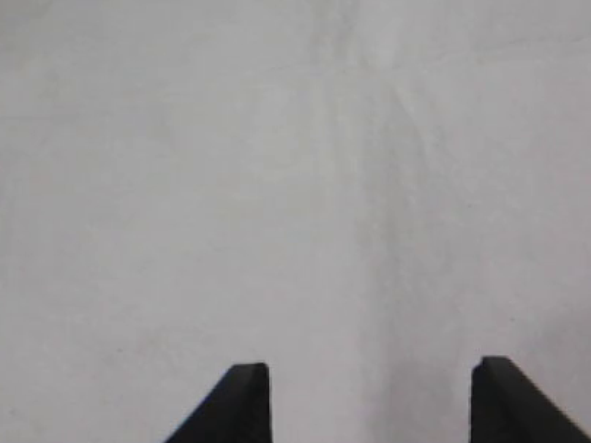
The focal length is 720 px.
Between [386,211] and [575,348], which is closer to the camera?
[575,348]

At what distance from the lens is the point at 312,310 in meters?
0.217

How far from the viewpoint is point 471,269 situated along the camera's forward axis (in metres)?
0.215

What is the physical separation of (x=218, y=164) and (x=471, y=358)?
0.115 m

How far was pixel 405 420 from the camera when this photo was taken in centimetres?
19.1

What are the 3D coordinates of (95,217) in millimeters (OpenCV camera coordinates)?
(-68, -2, 254)

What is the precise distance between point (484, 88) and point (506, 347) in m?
0.105

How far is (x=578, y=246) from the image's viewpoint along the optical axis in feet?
0.697

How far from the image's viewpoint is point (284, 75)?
0.923 ft

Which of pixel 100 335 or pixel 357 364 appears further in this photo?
pixel 100 335

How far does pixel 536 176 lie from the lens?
23.1 cm

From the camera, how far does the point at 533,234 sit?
21.8cm

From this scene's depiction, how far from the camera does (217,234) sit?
0.241 m

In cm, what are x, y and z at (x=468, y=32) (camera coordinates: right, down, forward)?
(6.8, -7.5, 27.7)

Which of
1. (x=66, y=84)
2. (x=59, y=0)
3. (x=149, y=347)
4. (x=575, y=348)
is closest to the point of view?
(x=575, y=348)

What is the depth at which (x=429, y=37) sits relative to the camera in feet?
0.917

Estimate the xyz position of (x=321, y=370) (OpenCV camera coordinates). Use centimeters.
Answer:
(0.7, 4.3, 20.5)

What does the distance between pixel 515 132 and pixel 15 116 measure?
0.630ft

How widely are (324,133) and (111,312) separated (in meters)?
0.094

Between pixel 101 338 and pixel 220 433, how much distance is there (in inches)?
5.43

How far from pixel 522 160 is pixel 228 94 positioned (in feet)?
0.377

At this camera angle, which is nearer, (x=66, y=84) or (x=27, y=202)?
(x=27, y=202)

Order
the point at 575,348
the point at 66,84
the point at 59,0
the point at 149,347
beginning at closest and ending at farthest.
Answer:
the point at 575,348
the point at 149,347
the point at 66,84
the point at 59,0
